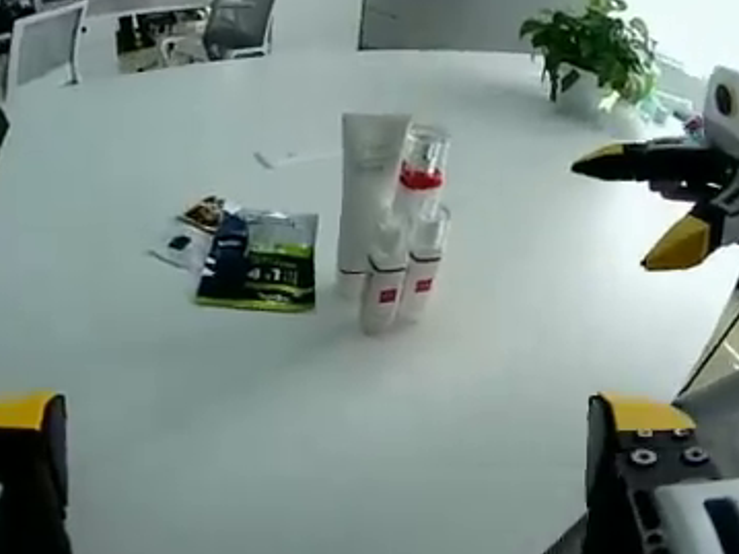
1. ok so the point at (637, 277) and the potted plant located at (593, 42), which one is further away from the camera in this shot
the potted plant located at (593, 42)
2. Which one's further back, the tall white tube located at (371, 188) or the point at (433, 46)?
the point at (433, 46)
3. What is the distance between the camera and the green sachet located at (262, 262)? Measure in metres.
0.45 m
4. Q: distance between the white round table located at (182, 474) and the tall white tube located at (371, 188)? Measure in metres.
0.27 m
